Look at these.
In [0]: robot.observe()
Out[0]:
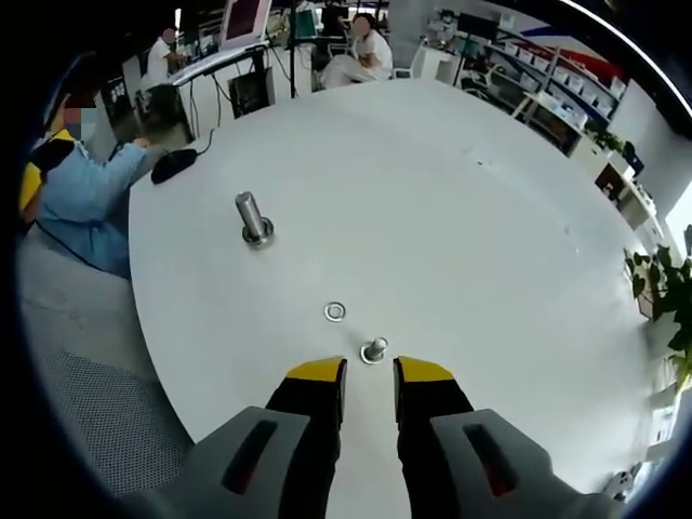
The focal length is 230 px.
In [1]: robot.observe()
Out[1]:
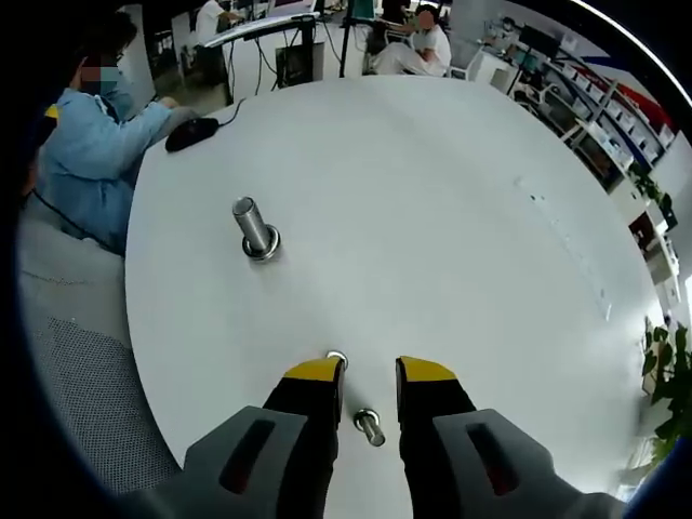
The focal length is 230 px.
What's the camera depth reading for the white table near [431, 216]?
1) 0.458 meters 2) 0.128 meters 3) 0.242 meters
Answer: 3) 0.242 meters
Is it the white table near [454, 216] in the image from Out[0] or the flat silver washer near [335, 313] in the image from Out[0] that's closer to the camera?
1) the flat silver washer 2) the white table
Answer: 1) the flat silver washer
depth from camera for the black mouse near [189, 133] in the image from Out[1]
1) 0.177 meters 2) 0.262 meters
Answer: 2) 0.262 meters
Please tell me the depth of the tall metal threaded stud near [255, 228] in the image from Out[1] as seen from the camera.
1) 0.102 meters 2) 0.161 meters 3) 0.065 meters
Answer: 2) 0.161 meters
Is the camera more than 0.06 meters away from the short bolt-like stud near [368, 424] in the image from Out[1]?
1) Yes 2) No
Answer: 1) Yes
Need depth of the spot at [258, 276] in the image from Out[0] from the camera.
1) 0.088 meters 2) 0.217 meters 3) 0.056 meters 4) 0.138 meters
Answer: 2) 0.217 meters
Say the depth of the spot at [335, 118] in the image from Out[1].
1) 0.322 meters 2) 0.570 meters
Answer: 1) 0.322 meters
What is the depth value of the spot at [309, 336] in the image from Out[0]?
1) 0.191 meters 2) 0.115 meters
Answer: 1) 0.191 meters
